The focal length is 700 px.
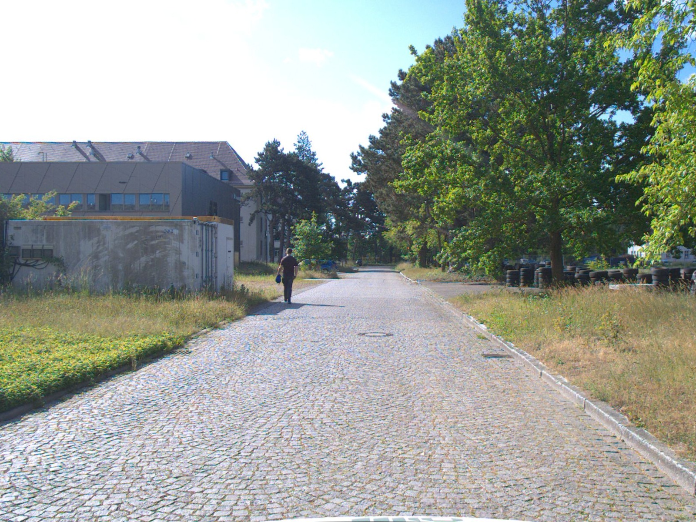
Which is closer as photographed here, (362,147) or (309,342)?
(309,342)

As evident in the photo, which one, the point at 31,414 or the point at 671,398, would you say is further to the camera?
the point at 31,414

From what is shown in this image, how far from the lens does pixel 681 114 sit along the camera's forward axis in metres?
8.75

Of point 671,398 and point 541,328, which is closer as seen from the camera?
point 671,398

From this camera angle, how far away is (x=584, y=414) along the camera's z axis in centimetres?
713

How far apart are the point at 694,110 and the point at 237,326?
34.8 ft

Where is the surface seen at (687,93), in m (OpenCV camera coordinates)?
(4.05, -1.90, 8.25)

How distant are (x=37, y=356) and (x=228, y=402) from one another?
134 inches

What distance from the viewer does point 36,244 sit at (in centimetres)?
2207

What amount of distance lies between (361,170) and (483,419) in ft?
146

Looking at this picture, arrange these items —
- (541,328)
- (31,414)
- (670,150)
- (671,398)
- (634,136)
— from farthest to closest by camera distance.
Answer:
(634,136), (541,328), (670,150), (31,414), (671,398)

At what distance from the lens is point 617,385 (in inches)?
302

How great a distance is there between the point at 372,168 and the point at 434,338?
3395cm

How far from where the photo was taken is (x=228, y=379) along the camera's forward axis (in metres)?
9.23

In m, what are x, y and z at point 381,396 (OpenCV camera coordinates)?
(0.38, 1.46, 7.97)

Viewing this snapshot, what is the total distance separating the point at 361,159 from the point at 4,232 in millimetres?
33939

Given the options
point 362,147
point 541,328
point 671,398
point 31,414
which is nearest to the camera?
point 671,398

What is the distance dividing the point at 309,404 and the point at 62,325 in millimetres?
8147

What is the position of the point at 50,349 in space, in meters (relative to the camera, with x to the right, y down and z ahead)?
(-4.70, 1.33, 11.26)

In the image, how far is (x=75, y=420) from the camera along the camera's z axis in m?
6.97

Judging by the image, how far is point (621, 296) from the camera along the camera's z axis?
13.4 m

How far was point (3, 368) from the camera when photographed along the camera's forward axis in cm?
879

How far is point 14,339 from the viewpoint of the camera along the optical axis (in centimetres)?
1224
